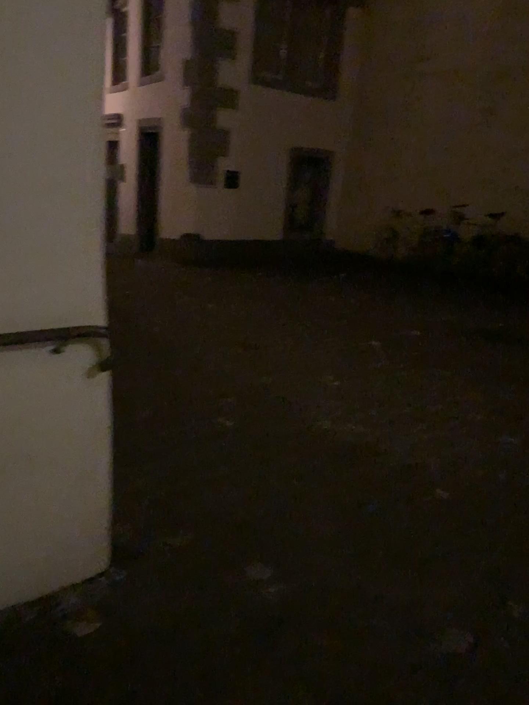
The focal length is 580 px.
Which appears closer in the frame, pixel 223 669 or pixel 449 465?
pixel 223 669

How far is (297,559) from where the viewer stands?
2.09 m

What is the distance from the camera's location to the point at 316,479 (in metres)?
2.67

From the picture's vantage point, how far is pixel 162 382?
368 cm

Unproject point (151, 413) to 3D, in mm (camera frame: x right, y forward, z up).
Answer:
(-609, 3178, -372)

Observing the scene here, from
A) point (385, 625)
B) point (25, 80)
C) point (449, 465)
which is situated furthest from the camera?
point (449, 465)

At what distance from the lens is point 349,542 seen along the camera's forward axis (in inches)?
87.0

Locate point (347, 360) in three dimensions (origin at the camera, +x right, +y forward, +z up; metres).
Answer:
(0.64, 4.50, -0.12)

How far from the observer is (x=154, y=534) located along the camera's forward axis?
7.07ft

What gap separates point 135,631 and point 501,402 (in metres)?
2.92

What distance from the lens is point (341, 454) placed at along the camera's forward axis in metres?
2.95

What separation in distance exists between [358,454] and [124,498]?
1211 millimetres

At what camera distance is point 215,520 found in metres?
2.28

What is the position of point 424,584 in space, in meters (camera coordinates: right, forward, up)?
(0.55, 2.00, -0.82)

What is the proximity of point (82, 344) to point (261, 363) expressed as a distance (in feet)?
8.55

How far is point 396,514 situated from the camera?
7.95 ft

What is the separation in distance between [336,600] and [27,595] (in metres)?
0.98

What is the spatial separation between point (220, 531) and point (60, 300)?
108 centimetres

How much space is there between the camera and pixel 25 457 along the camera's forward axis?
68.0 inches

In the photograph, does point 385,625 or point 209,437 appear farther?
point 209,437

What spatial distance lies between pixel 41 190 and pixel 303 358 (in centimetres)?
313

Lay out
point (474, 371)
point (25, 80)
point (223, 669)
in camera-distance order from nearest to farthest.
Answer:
point (25, 80), point (223, 669), point (474, 371)

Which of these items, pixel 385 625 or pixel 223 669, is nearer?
pixel 223 669
